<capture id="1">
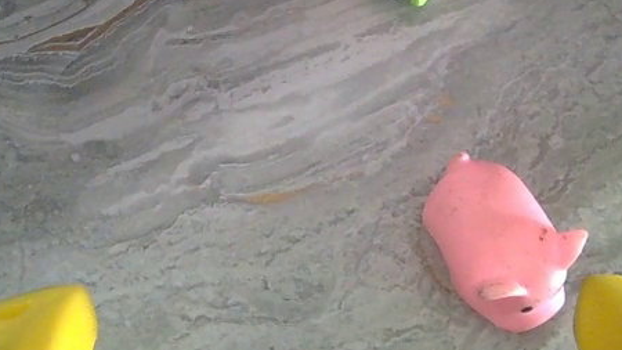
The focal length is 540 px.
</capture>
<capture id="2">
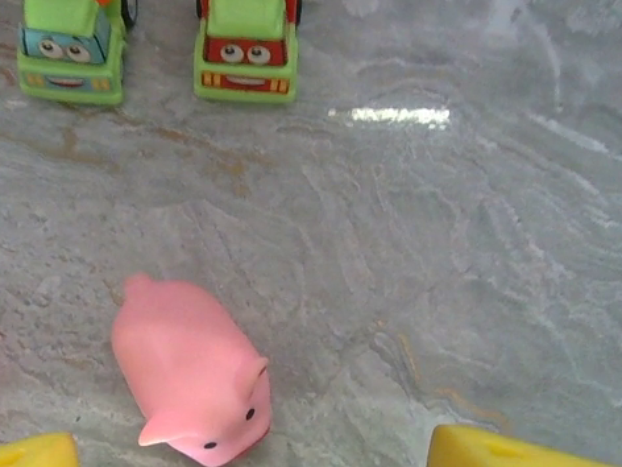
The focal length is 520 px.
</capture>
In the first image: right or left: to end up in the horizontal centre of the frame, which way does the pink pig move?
Left
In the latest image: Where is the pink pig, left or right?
Left
